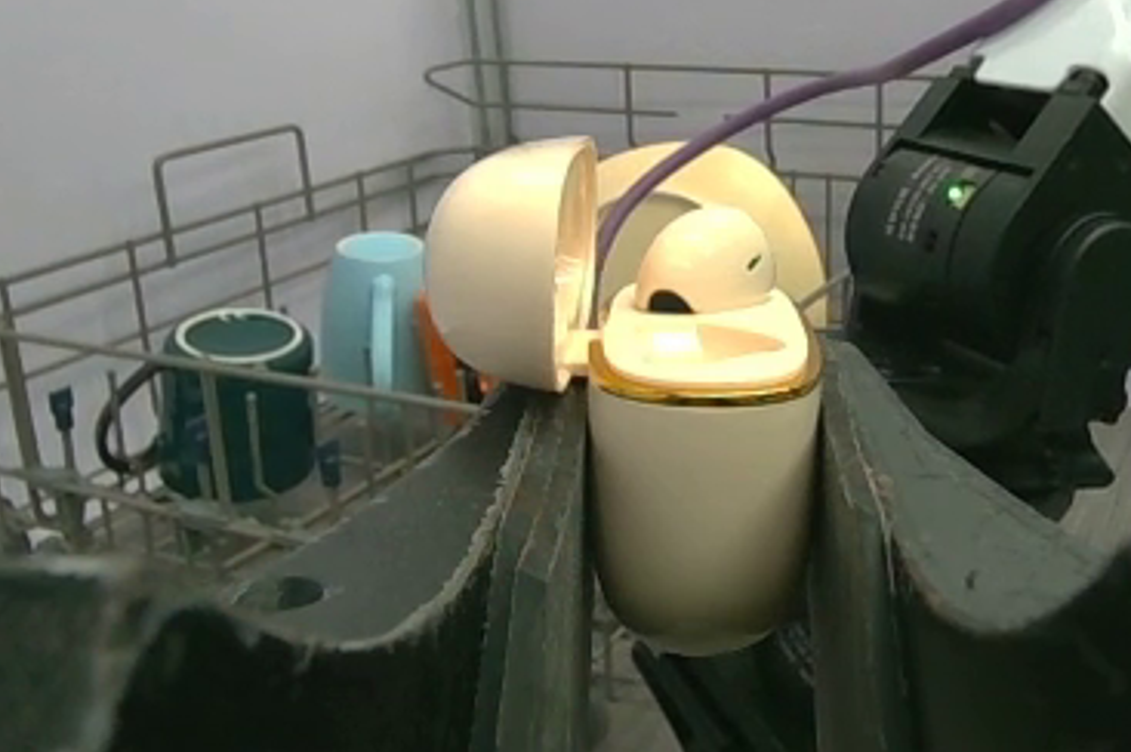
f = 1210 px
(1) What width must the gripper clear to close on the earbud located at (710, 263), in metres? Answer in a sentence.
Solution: Side to side, the width of the earbud located at (710, 263) is about 0.015 metres.
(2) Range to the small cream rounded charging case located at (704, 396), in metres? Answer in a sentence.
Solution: From the lens, the small cream rounded charging case located at (704, 396) is about 0.117 metres away.
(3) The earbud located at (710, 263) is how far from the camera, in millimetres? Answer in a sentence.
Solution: The distance between the lens and the earbud located at (710, 263) is 136 millimetres.
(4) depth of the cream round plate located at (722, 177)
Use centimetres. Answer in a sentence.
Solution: In this image, the depth of the cream round plate located at (722, 177) is roughly 68.6 centimetres.
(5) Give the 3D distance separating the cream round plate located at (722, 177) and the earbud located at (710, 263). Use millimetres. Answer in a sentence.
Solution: Measured point to point, the cream round plate located at (722, 177) and the earbud located at (710, 263) are 550 millimetres apart.
